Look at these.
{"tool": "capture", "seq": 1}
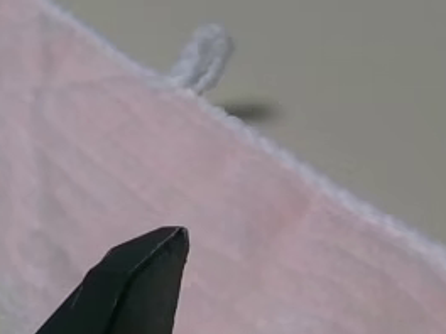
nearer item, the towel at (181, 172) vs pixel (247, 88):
the towel at (181, 172)
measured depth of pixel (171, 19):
38.8cm
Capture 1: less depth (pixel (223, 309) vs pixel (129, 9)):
pixel (223, 309)
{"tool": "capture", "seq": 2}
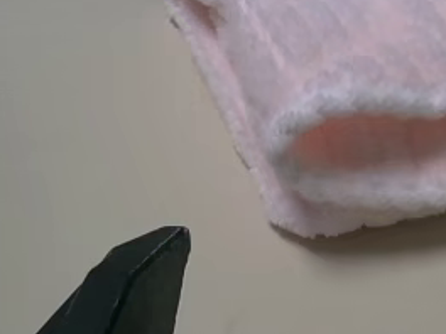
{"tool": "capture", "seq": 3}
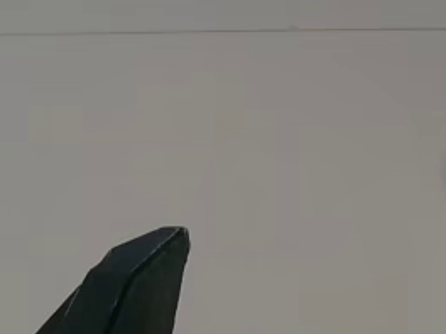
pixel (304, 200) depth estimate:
23.6cm
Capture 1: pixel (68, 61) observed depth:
33.7cm
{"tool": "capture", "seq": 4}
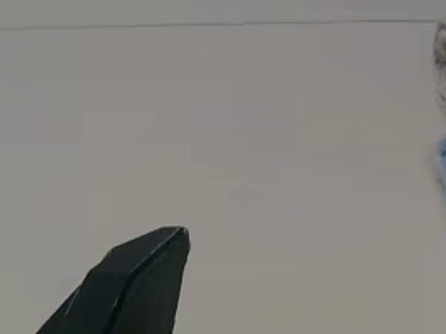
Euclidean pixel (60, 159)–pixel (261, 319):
12.1cm
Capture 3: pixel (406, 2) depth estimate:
41.1cm
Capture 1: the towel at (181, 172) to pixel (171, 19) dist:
14.7cm
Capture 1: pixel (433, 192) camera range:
24.5cm
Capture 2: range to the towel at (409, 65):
19.3cm
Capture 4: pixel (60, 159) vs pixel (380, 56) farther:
pixel (380, 56)
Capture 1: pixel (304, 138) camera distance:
28.1cm
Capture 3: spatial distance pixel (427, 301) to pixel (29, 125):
19.4cm
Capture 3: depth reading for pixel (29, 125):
30.5cm
